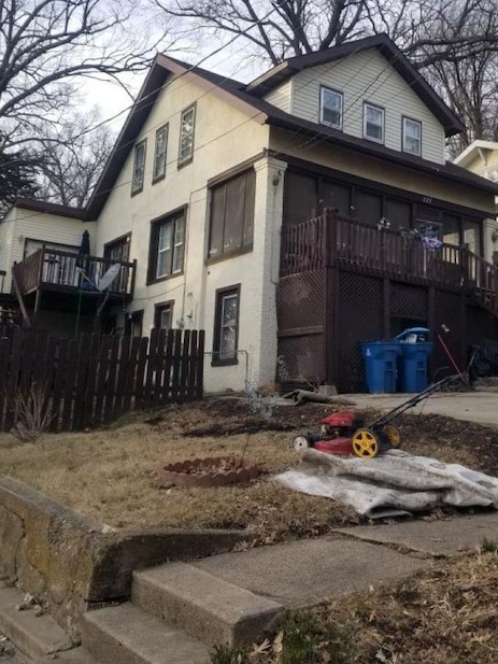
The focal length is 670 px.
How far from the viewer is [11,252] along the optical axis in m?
21.7

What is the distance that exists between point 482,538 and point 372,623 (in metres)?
1.51

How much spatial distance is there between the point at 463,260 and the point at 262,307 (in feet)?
17.3

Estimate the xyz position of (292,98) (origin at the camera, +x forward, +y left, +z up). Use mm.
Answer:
(15754, -1032, 5606)

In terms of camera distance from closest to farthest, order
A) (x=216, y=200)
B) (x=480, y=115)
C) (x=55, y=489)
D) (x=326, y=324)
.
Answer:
1. (x=55, y=489)
2. (x=326, y=324)
3. (x=216, y=200)
4. (x=480, y=115)

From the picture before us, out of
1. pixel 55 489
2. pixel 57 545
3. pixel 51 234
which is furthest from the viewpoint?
pixel 51 234

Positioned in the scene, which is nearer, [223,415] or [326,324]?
[223,415]

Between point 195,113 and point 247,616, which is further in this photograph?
point 195,113

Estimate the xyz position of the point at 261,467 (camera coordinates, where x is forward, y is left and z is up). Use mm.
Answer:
(5927, -114, -1171)

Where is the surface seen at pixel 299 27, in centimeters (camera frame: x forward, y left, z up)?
(2586, -200, 1209)

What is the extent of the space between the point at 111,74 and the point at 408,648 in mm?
31026

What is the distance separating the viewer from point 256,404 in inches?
410

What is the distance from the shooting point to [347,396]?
1180cm

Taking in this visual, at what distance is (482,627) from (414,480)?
231 cm

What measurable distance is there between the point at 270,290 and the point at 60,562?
34.2 ft

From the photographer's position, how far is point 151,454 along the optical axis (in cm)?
697

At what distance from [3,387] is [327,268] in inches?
249

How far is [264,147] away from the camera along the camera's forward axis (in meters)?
14.4

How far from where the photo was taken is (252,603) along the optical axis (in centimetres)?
306

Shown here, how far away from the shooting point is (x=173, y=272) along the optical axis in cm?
1767

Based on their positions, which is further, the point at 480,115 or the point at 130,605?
the point at 480,115

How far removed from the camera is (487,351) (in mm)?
15552

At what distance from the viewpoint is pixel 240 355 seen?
47.5 ft
